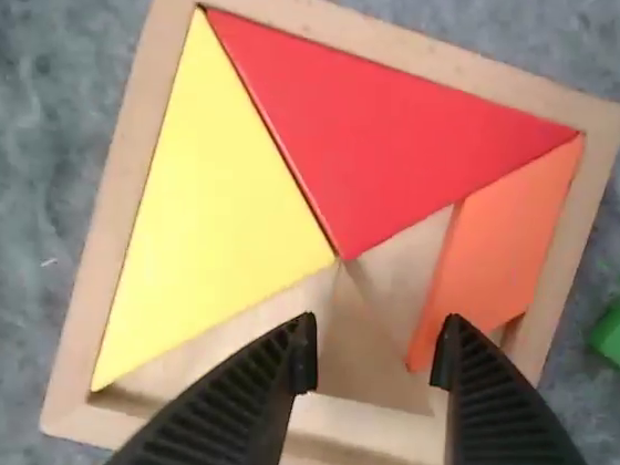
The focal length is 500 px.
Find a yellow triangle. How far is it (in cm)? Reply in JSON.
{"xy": [207, 206], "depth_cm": 12.6}
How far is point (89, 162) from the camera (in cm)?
13.0
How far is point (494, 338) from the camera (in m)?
0.14
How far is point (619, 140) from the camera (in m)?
0.13
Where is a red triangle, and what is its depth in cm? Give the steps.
Position in the image: (372, 130)
Edge pixels: (335, 242), (393, 69)
Span in the image = sqrt((393 - 335)**2 + (242 - 69)**2) = 182 px
Actual span ~ 4.6 cm
Depth = focal length * actual span / span in the image = 500 * 4.6 / 182 = 12.6 cm
